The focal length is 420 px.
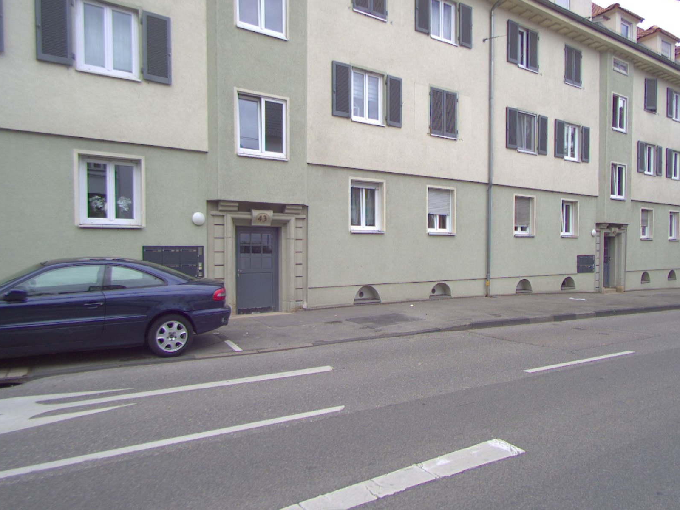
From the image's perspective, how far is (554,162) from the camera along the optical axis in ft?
53.6

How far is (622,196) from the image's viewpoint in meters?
18.7

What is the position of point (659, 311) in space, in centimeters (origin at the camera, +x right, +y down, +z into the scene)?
(948, 162, 1229)

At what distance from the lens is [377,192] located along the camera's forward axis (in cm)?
1230

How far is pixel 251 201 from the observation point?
10.3 m

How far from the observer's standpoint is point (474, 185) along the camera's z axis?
14163 mm

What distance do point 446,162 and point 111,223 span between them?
9692 mm

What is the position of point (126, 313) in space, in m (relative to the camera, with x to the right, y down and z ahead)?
(-3.02, 0.80, 5.93)

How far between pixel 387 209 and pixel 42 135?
27.3 feet

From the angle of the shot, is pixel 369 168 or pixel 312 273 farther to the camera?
pixel 369 168

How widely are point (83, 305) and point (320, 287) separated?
20.7ft

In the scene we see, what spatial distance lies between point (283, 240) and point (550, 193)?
451 inches

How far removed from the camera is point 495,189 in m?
14.7

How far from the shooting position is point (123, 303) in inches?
232

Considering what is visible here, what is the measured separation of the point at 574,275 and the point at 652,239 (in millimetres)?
6947

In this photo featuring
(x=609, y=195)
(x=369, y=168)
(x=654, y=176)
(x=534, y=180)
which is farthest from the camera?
(x=654, y=176)

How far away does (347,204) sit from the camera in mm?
11614

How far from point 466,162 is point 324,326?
27.3 feet

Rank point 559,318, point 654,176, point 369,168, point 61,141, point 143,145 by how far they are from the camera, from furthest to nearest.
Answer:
point 654,176 > point 369,168 > point 559,318 > point 143,145 > point 61,141

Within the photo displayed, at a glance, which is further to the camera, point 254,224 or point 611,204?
point 611,204

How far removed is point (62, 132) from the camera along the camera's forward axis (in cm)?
823

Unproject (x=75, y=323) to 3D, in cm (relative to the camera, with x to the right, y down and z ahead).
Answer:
(-351, 87, 559)
